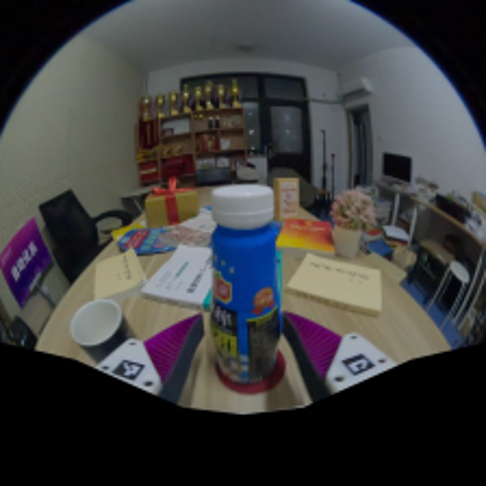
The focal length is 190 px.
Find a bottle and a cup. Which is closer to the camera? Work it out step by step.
Bottle: at (246, 283), depth ≈ 11.8 cm
Cup: at (98, 326), depth ≈ 17.4 cm
Comparison: 11.8 < 17.4
Closer to the camera: bottle
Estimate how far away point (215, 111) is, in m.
2.459
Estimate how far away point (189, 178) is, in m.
2.945
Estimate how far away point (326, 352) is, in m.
0.087
